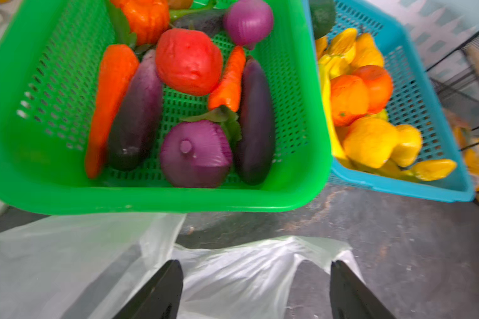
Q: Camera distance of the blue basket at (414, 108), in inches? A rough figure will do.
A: Around 15 inches.
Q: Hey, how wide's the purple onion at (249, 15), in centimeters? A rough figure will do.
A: Around 7 centimeters across.
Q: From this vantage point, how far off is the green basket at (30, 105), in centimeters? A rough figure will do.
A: The green basket at (30, 105) sits about 16 centimeters away.
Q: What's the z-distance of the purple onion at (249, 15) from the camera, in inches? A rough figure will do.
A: Its depth is about 11 inches.
